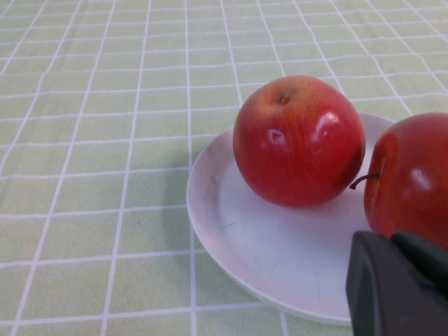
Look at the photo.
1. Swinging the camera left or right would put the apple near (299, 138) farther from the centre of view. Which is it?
Left.
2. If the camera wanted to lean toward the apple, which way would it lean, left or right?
Right.
